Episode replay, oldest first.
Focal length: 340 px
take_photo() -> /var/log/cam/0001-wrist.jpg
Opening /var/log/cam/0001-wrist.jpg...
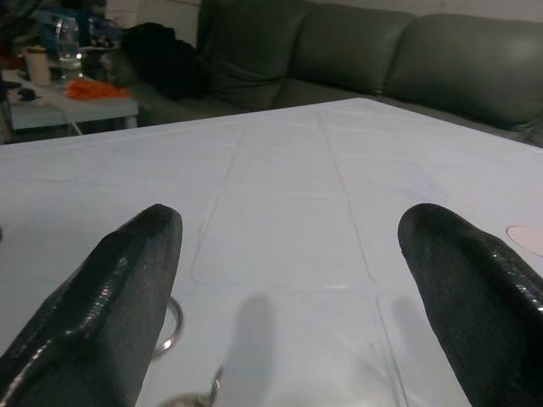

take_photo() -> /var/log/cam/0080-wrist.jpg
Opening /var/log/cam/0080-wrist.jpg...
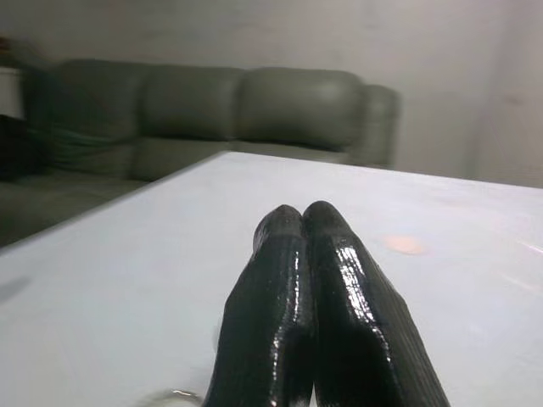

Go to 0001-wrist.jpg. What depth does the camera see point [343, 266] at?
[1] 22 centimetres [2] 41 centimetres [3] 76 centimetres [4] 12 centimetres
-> 1
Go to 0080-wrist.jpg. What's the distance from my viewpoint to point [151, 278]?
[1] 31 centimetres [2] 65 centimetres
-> 1
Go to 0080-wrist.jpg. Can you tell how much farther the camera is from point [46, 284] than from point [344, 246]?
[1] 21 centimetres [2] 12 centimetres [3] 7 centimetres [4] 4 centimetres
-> 1
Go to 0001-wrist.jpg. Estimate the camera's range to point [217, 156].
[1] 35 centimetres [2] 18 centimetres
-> 1
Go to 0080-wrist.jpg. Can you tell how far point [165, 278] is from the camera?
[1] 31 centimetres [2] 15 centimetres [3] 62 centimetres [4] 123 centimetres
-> 1
